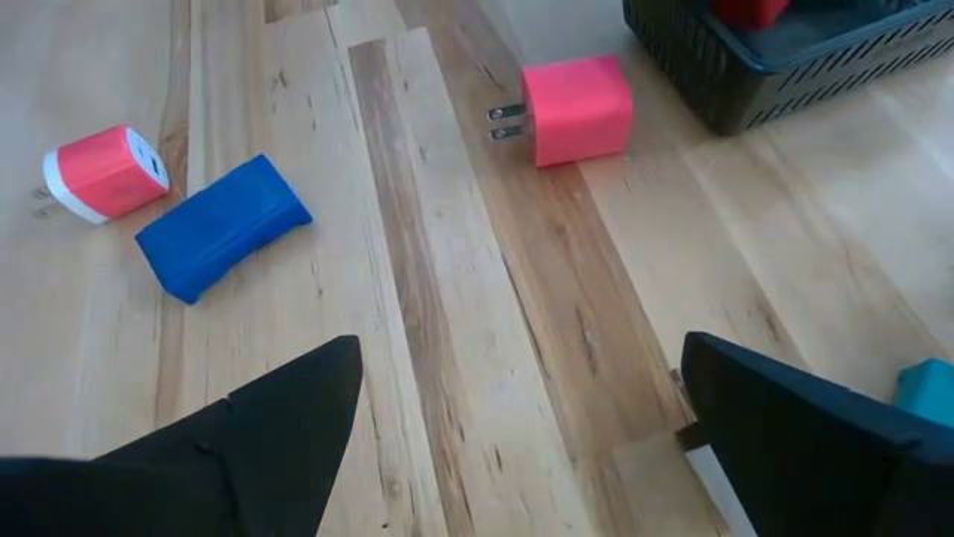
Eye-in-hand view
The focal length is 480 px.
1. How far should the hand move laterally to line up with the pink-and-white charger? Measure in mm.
left by 174 millimeters
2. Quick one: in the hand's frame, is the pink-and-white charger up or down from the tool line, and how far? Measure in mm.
up by 24 millimeters
